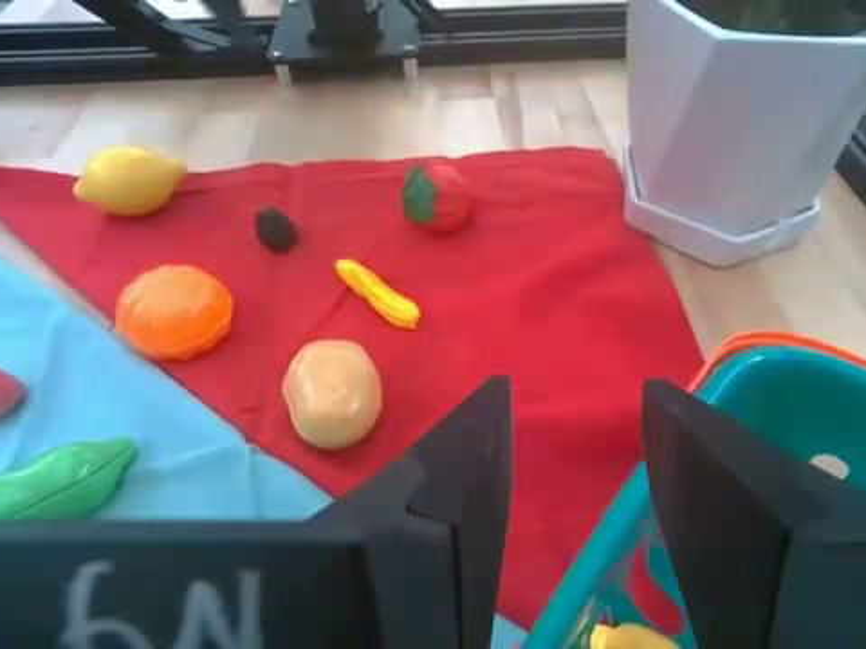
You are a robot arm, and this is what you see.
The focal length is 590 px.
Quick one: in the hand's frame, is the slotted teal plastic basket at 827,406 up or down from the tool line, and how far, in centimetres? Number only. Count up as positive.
-4.7

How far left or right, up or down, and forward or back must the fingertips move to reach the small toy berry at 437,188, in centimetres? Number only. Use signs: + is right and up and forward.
(-5.9, +0.8, +25.9)

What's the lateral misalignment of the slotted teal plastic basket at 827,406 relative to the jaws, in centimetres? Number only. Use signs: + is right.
+10.1

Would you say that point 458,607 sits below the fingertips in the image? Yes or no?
Yes

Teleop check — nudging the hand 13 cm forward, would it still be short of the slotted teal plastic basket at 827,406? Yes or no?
No

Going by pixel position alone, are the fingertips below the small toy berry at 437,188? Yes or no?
Yes

